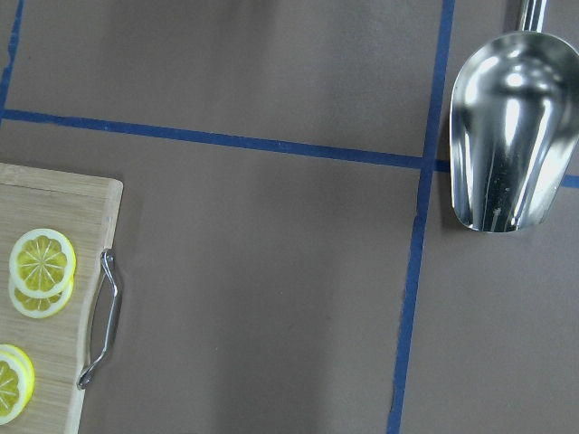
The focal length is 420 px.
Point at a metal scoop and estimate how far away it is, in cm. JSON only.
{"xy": [516, 94], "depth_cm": 30.4}
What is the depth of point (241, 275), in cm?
35.0
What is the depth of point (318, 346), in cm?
33.7
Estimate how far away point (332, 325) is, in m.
0.338
